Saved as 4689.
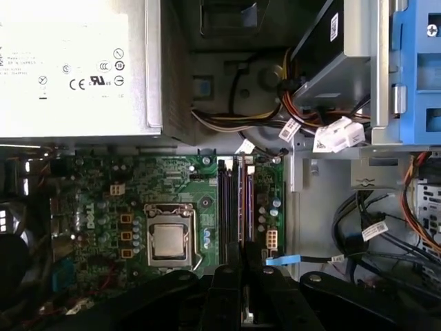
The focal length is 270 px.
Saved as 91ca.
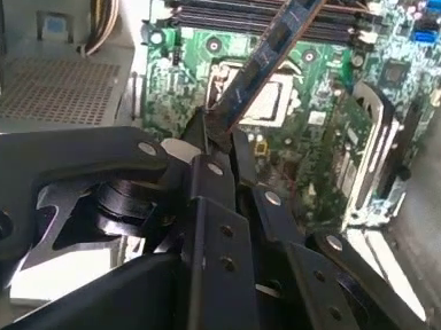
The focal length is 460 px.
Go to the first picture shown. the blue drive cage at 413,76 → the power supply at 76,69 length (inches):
6.4
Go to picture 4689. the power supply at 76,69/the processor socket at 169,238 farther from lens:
processor socket
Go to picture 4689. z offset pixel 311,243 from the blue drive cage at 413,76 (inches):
7.0
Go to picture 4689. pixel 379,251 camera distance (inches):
10.9
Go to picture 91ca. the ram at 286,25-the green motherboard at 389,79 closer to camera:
ram
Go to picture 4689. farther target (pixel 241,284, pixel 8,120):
pixel 8,120
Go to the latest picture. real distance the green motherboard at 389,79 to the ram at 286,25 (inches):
9.9
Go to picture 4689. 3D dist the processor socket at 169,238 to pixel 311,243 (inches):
6.1
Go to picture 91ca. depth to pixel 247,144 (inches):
5.9
